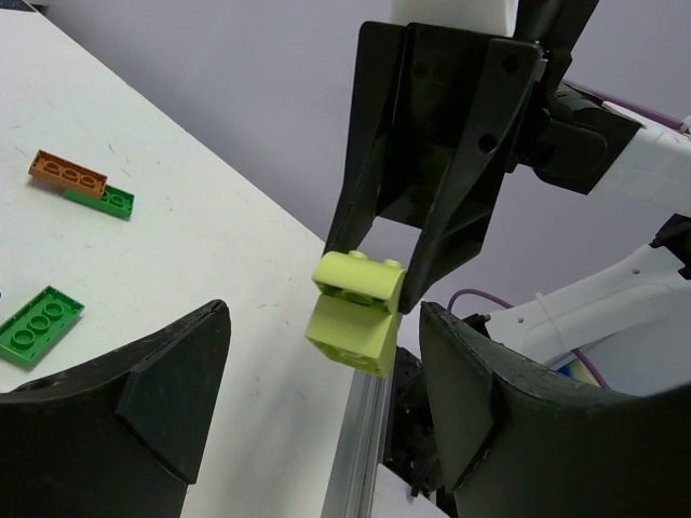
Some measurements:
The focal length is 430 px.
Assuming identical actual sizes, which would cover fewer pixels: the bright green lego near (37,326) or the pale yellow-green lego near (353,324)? the bright green lego
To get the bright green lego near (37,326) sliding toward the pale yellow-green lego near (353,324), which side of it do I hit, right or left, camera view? left
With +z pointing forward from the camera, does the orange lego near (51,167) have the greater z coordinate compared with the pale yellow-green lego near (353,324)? yes
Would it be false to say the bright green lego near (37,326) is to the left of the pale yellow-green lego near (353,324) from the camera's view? no
